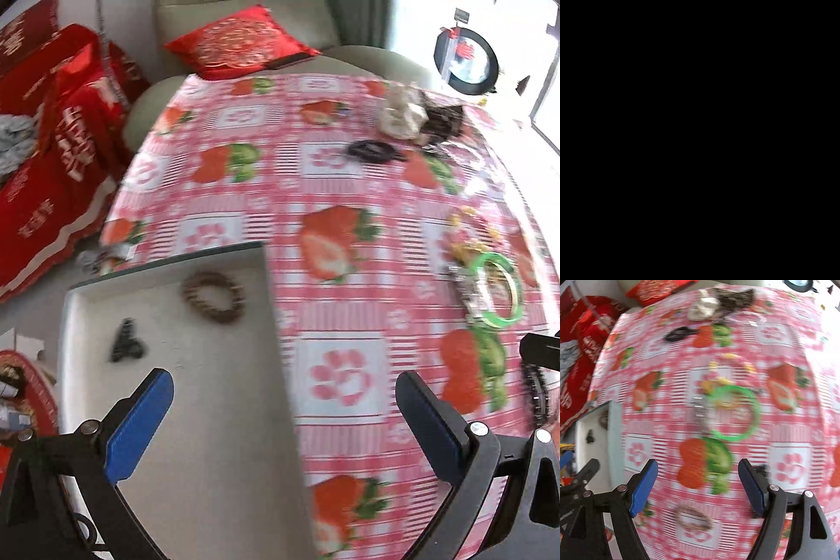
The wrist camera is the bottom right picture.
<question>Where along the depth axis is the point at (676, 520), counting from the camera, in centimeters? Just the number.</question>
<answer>17.5</answer>
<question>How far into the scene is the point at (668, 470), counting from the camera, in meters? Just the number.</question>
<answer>0.197</answer>
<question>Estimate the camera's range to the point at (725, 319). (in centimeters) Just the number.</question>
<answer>22.7</answer>
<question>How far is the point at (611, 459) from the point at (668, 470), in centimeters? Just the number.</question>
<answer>11.3</answer>
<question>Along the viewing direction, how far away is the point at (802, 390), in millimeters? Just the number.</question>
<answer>161</answer>
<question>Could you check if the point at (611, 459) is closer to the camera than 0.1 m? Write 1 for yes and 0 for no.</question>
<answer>0</answer>
